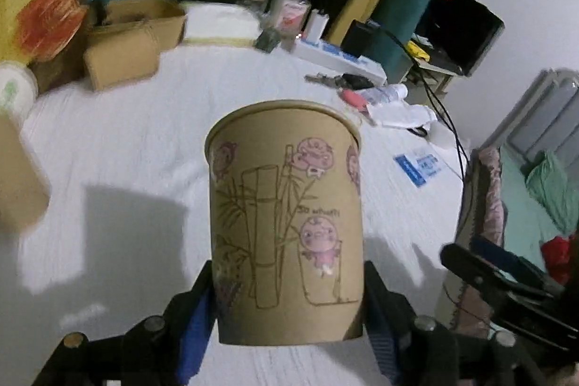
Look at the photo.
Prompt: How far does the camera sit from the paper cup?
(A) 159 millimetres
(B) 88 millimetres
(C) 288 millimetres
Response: B

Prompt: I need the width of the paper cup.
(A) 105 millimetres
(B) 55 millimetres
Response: B

